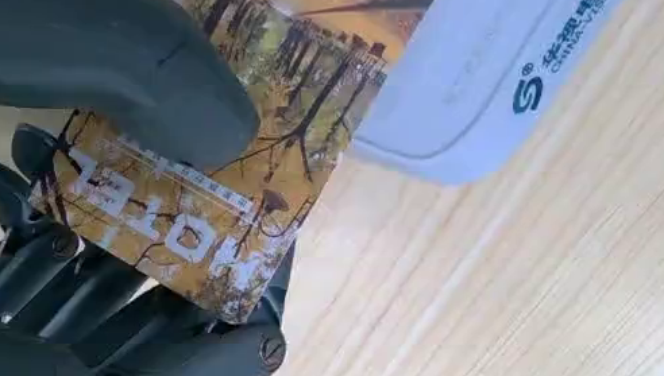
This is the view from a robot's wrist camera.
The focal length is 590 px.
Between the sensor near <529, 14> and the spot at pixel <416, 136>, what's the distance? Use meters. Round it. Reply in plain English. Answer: approx 0.04 meters
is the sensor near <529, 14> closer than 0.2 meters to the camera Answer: Yes.
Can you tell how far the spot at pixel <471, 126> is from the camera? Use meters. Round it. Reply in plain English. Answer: The spot at pixel <471, 126> sits about 0.15 meters away.
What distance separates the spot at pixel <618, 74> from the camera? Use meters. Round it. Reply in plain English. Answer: 0.17 meters, roughly.
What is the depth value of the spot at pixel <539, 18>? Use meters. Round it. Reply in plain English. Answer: The depth is 0.14 meters.
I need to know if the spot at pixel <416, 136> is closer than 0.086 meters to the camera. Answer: No.
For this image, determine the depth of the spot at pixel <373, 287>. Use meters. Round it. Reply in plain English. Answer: 0.18 meters.
